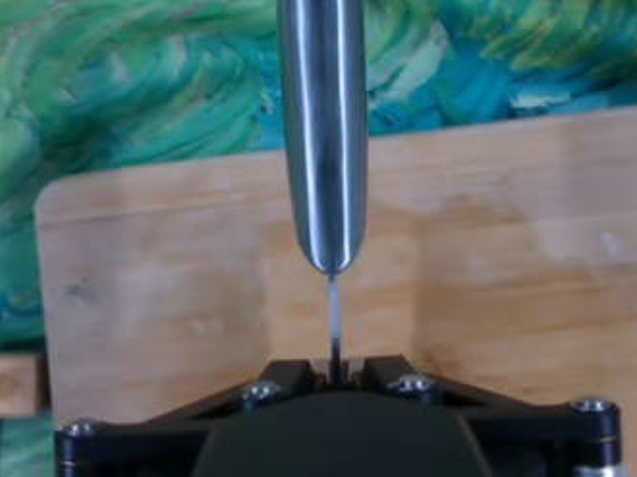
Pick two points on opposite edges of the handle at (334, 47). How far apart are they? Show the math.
Actual size ≈ 2.0 cm
Opposite edges: (282, 51), (363, 46)
Size in pixels = √((363 − 282)² + (51 − 46)²) = 81 px
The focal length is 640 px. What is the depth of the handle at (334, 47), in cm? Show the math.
Distance from the camera = focal length × actual size ÷ size in pixels = 640 × 2.0 ÷ 81 = 15.8 cm
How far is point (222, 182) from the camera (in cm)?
24.5
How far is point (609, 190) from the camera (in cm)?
25.5
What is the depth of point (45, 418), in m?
0.254
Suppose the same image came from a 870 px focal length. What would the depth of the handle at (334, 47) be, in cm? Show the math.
Distance from the camera = focal length × actual size ÷ size in pixels = 870 × 2.0 ÷ 81 = 21.5 cm
